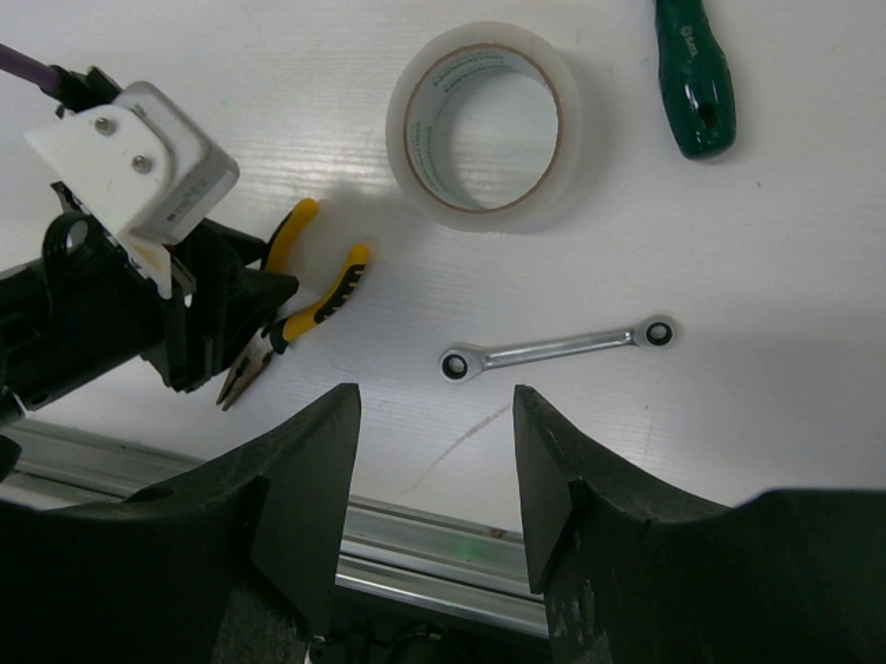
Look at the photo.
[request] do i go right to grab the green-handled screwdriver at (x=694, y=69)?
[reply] Yep
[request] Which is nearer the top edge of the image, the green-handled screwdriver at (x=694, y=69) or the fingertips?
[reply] The green-handled screwdriver at (x=694, y=69)
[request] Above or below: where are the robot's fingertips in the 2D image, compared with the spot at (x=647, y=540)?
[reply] Above
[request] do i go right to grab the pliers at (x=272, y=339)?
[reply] Nope
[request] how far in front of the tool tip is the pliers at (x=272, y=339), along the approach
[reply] About 142 millimetres
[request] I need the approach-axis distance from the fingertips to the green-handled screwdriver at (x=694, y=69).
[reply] About 171 millimetres
